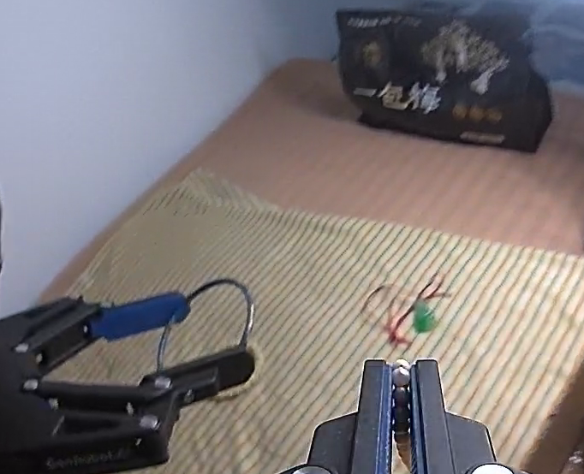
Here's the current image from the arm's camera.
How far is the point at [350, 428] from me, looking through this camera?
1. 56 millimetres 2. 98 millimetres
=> 2.
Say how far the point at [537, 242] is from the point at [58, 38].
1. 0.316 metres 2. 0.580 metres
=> 2.
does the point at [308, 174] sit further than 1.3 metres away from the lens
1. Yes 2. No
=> 2.
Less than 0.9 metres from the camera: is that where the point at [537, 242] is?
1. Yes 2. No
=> 1.
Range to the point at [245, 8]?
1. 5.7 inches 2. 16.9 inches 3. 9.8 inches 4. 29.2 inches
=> 4.
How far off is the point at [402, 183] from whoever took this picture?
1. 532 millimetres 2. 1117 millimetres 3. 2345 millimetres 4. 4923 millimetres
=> 1.
